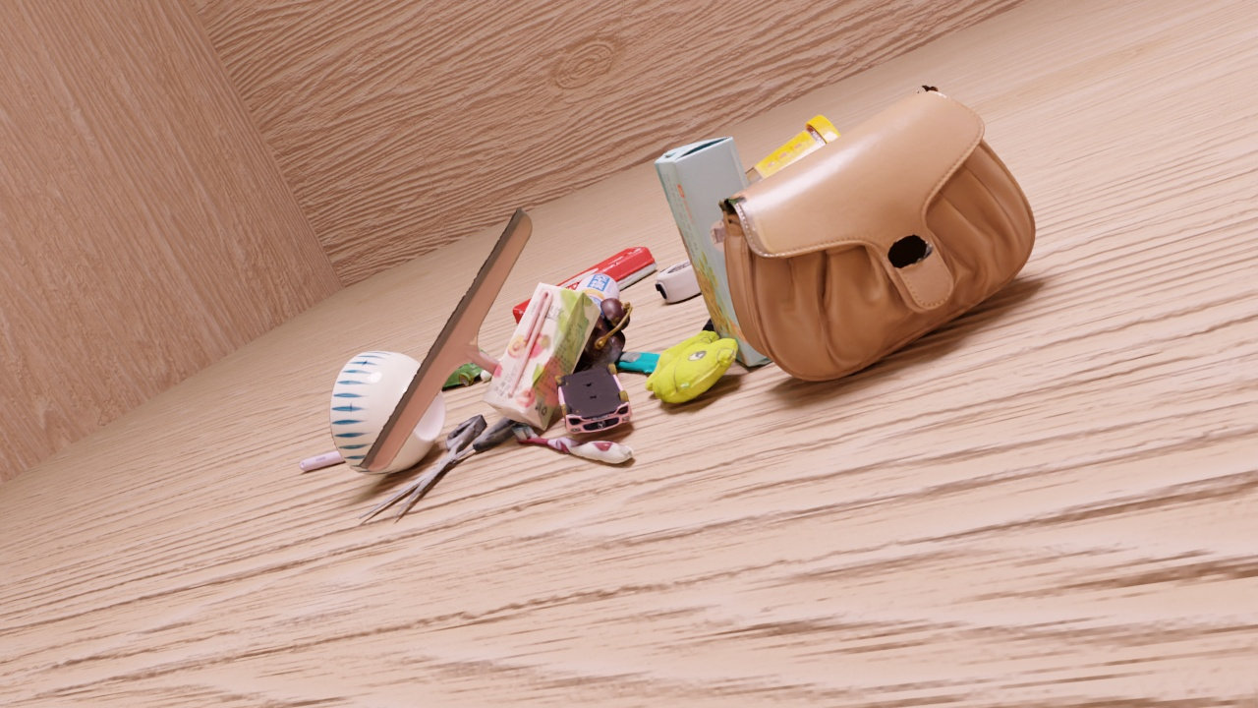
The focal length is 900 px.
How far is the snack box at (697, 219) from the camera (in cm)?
71.0
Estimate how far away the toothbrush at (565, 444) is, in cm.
70.4
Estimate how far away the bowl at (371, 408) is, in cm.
83.7
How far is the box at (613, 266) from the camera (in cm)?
121.1
